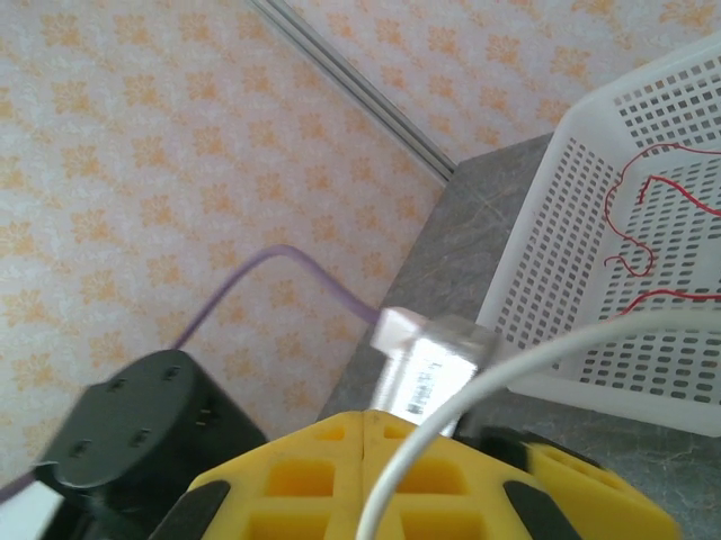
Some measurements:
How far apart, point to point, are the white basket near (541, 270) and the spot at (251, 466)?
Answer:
About 42 cm.
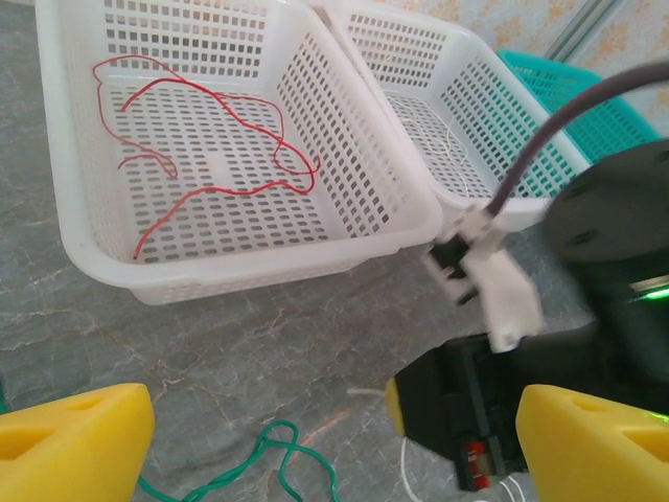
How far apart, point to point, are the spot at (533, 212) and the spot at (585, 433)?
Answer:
About 36 cm.
